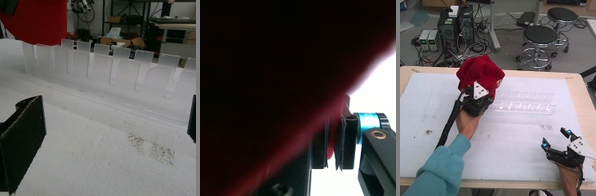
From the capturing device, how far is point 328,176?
19.6cm

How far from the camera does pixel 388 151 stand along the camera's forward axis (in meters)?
0.058

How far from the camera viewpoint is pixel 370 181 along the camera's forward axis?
0.068 m

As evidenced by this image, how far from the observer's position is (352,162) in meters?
0.083

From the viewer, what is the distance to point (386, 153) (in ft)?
0.188

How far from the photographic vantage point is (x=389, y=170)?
4.9cm

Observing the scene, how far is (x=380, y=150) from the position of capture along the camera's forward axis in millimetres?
59
